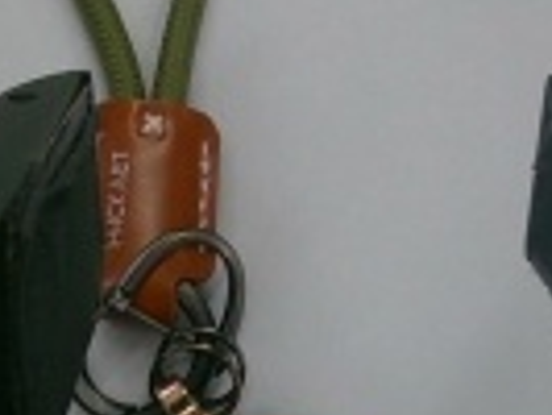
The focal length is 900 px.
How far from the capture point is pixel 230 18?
192 millimetres

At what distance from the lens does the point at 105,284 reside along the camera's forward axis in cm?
15.6

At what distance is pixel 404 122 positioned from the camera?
0.636ft

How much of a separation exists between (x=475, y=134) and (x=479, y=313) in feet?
0.130

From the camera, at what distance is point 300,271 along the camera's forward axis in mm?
177

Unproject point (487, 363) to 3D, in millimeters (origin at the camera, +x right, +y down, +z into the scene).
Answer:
(42, 30, 180)

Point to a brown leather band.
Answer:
[159,176]

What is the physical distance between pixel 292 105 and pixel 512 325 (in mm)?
63

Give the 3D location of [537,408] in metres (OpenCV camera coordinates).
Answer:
(0.051, 0.039, 0.179)

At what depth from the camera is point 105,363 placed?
0.531ft

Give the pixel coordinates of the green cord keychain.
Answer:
(143, 105)

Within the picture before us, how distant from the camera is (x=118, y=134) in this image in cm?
16.4

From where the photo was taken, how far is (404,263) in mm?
183

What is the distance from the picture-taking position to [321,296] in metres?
0.176
